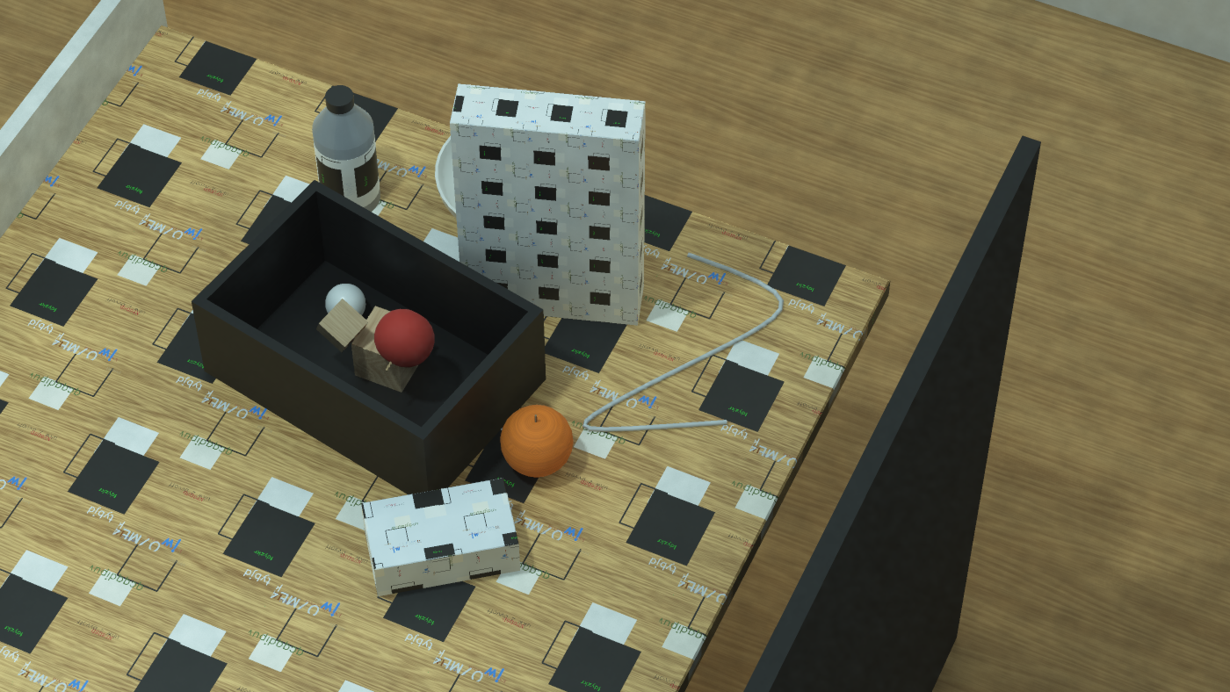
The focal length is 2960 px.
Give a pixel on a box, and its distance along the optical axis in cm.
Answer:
(441,537), 294.0 cm

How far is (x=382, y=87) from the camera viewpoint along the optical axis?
13.956ft

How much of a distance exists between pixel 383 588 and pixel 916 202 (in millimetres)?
1413

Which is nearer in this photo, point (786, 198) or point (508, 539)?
point (508, 539)

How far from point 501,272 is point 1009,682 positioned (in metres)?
0.948

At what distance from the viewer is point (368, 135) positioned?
317.0 centimetres

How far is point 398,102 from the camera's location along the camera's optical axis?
4.236m

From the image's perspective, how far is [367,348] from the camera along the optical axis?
3.072 m

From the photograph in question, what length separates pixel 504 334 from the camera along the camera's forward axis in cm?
308.3

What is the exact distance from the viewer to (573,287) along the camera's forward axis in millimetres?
3123

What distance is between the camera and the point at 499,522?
9.679ft

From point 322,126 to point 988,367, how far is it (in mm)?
754

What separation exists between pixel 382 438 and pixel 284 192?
1.370ft

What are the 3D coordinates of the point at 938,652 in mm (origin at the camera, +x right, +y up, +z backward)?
(391, -369, -3576)

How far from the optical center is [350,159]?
3174 millimetres

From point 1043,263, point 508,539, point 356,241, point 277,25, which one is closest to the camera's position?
point 508,539

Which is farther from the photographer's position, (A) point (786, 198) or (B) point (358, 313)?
(A) point (786, 198)

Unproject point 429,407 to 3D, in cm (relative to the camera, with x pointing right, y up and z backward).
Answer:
(-19.4, -6.4, -309.4)
